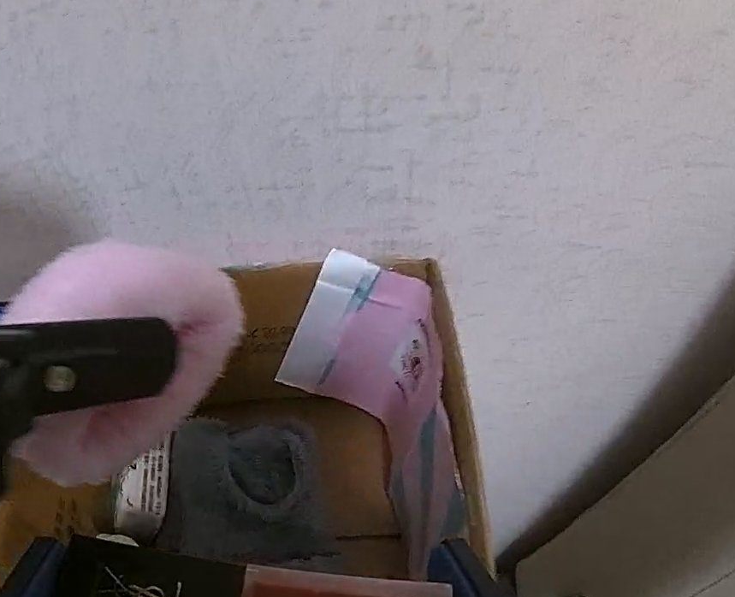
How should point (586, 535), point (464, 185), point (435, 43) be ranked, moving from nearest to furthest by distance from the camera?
1. point (435, 43)
2. point (464, 185)
3. point (586, 535)

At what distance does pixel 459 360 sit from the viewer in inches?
8.13

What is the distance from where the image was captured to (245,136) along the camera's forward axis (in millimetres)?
203

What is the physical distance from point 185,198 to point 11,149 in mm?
82

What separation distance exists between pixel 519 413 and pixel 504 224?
17.2cm

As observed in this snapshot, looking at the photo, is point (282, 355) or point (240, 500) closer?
point (240, 500)

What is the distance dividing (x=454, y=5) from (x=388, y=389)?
0.612 ft

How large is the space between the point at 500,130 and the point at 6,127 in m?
0.207

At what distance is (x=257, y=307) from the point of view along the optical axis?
0.826ft

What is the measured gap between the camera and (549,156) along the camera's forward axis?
0.226 meters

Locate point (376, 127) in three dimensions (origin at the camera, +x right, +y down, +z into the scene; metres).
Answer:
(0.006, -0.070, 0.208)

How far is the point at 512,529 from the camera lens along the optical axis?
0.547 metres

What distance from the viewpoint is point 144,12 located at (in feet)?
0.522

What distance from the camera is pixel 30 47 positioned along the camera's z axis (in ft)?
0.510

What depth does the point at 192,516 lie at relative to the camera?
7.99 inches

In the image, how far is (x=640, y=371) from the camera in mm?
350

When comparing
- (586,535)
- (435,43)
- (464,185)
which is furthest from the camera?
(586,535)

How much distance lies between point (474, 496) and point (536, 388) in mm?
193

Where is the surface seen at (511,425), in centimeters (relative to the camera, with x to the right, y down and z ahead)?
(11.1, 9.0, 37.9)

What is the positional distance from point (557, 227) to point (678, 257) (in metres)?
0.092

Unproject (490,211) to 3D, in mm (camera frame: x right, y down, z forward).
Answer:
(59, -42, 244)

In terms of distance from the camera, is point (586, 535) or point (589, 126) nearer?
point (589, 126)
